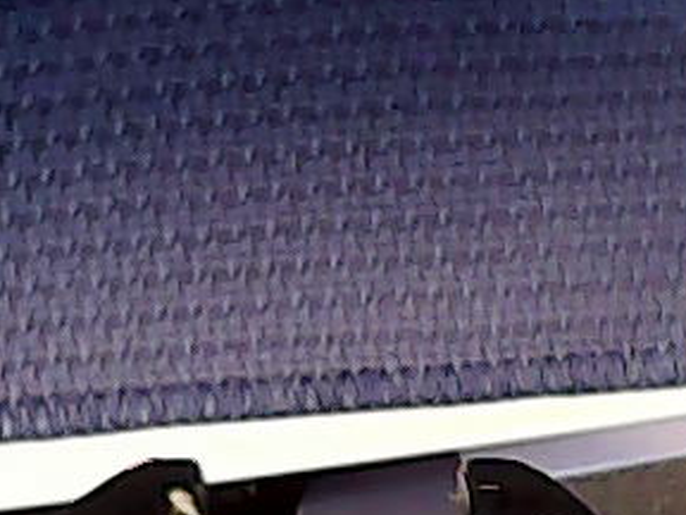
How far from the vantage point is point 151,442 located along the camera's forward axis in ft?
1.010

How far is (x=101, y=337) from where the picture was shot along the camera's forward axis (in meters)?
0.300

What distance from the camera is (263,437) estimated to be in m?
0.305

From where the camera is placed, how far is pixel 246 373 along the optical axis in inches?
11.84

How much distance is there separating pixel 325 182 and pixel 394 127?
0.055ft

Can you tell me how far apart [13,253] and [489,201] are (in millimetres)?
91

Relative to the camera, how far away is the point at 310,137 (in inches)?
11.61

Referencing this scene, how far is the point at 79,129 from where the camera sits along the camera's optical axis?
0.965 feet

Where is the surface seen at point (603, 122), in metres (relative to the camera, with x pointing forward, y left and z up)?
(0.295, -0.049, 0.025)

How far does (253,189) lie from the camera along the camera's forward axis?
296mm

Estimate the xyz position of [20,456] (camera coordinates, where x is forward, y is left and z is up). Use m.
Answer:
(0.307, 0.064, -0.039)

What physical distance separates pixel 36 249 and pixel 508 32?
9.8 cm

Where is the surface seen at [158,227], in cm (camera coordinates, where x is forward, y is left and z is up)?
(29.7, 3.5, 0.6)

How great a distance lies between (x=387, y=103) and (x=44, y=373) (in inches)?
3.29

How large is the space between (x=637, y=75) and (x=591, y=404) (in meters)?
0.064

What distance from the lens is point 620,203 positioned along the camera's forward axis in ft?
0.976

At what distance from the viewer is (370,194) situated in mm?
296

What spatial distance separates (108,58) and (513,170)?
0.079m
